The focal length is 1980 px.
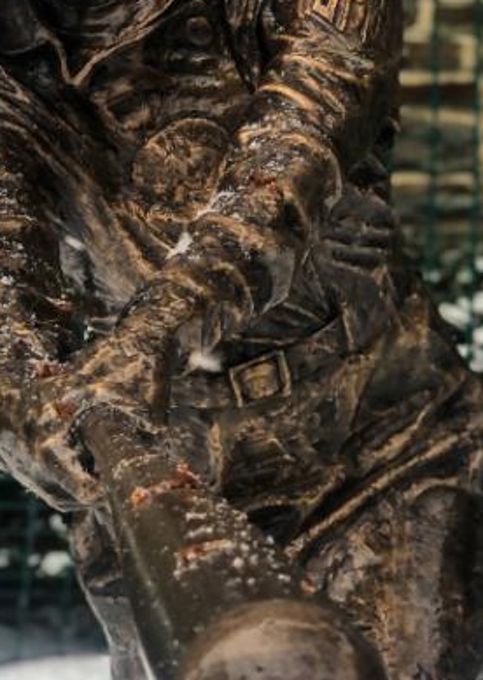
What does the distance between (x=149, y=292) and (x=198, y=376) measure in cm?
51

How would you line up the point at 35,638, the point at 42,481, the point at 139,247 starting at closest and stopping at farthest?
the point at 42,481, the point at 139,247, the point at 35,638

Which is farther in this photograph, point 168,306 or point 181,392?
point 181,392

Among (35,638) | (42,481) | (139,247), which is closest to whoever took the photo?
(42,481)

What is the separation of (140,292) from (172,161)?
1.58ft

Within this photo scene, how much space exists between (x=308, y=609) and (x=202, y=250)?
631 millimetres

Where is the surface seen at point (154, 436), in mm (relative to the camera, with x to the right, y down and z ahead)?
(-89, 99, 2044)

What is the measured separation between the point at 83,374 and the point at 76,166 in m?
0.62

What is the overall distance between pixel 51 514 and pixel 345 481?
119 inches

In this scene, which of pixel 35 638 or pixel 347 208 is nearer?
pixel 347 208

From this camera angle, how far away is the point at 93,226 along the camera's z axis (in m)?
2.69

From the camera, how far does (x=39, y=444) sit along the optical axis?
2.10 meters

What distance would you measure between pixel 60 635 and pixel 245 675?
153 inches

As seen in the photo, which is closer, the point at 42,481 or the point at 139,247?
the point at 42,481

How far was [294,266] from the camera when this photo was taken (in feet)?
7.69

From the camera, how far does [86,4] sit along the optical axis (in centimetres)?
268

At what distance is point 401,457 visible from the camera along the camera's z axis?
277 centimetres

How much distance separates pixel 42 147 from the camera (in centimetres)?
267

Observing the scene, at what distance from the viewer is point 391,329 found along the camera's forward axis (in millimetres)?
2777

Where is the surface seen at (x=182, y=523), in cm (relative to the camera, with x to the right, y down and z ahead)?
(-5, 17, 186)

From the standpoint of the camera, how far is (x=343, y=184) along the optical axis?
8.08 feet

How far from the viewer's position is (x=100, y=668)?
4.73 metres

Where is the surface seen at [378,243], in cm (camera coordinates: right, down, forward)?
(19, -13, 275)
